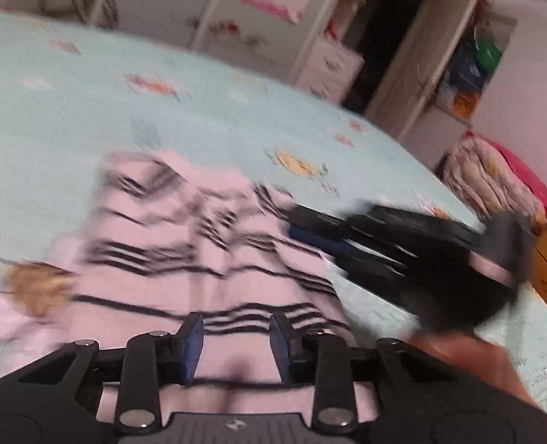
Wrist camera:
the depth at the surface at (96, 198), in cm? It's 29.4 centimetres away.
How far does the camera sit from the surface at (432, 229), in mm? 209 millimetres.
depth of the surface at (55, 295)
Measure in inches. It's 7.7 inches away.
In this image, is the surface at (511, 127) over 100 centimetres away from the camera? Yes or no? yes
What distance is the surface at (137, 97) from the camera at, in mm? Approximately 560 millimetres.
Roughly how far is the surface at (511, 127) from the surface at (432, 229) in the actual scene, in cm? Looks like 250.4 centimetres.
